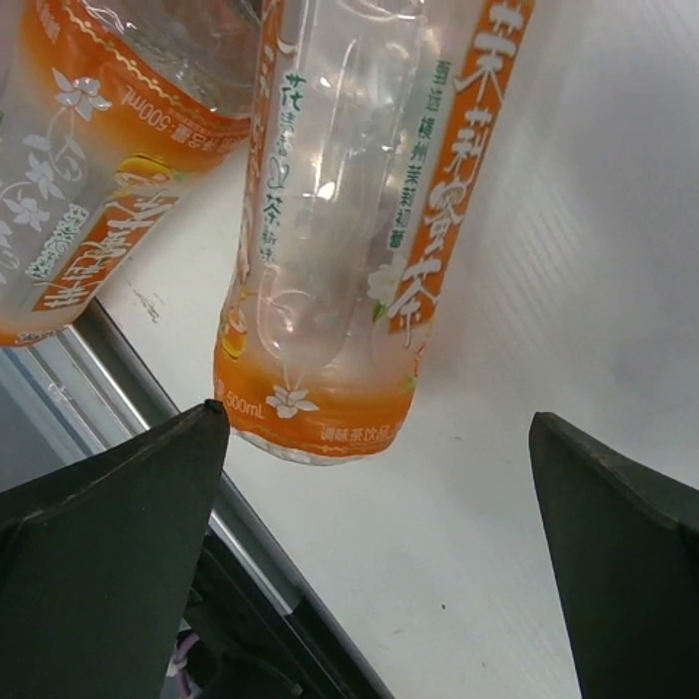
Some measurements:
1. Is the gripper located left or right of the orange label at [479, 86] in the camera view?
left
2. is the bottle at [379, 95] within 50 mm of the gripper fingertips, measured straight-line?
no
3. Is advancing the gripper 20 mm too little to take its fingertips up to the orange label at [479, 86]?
yes
